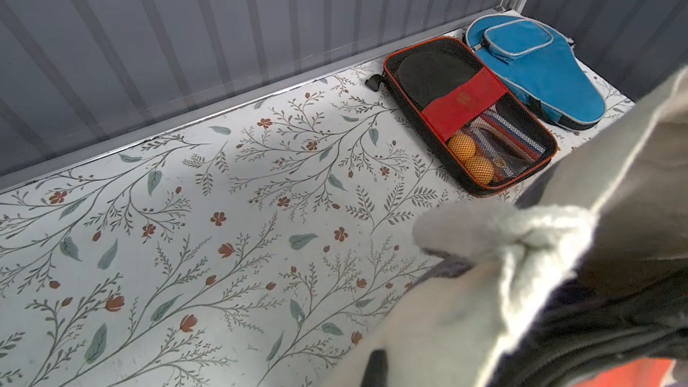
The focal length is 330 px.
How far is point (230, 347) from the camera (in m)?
0.32
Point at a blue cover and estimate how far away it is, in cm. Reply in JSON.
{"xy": [520, 48], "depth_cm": 58.8}
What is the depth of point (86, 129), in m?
0.41
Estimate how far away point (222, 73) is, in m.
0.47
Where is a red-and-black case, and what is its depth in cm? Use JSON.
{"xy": [448, 46], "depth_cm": 56.8}
